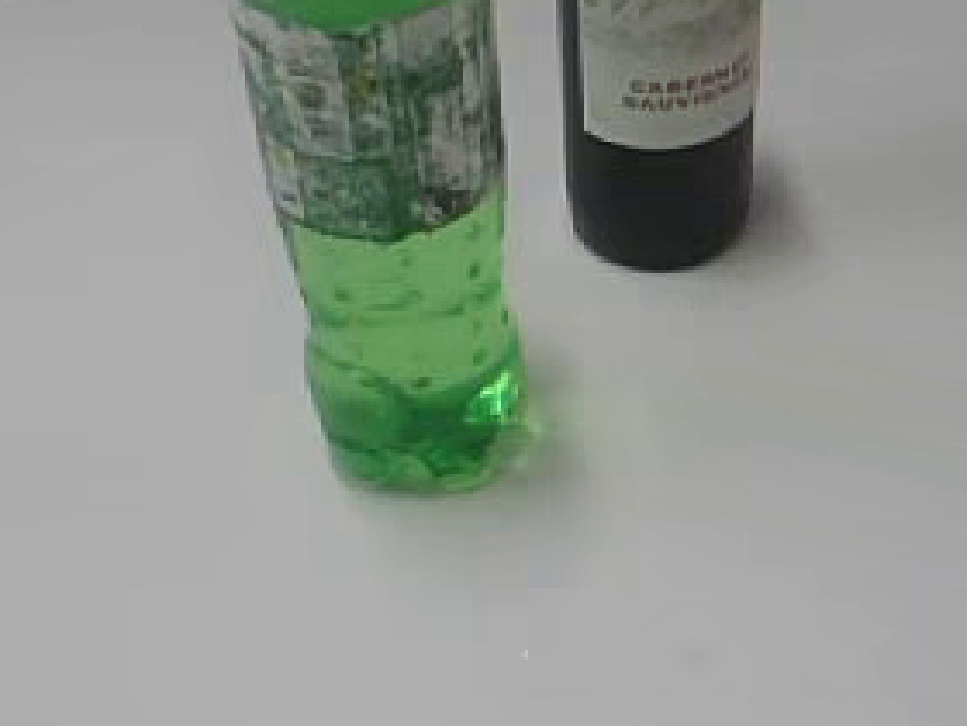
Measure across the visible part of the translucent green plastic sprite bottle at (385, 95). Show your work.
Physical size ≈ 5.9 cm
Edges: (250, 106), (498, 86)
Size in pixels = √((498 − 250)² + (106 − 86)²) = 249 px
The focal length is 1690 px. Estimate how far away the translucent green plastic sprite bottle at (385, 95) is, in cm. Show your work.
Distance from the camera = focal length × physical size / size in pixels = 1690 × 5.9 / 249 = 40.0 cm
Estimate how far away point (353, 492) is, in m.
0.497
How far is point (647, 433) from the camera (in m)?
0.510
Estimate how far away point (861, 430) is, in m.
0.510
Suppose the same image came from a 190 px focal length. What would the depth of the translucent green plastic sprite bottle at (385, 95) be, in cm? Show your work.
Distance from the camera = focal length × physical size / size in pixels = 190 × 5.9 / 249 = 4.5 cm
